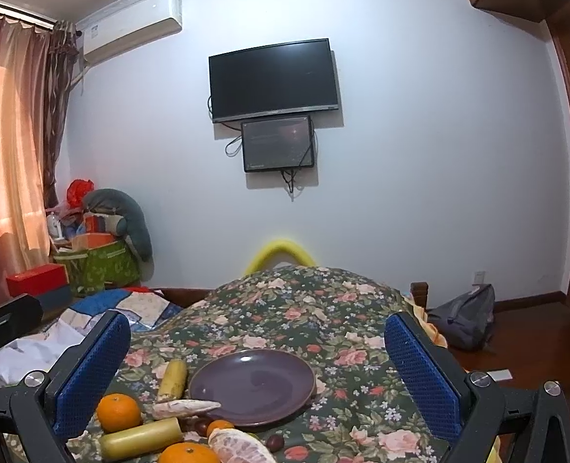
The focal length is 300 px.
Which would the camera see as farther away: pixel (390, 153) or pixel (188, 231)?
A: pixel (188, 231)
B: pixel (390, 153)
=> A
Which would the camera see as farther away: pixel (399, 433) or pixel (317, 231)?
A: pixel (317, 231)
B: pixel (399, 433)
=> A
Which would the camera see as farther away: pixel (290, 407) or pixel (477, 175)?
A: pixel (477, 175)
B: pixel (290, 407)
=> A
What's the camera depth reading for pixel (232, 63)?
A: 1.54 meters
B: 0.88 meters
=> A
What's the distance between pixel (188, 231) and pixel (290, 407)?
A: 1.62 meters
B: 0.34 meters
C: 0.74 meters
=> A
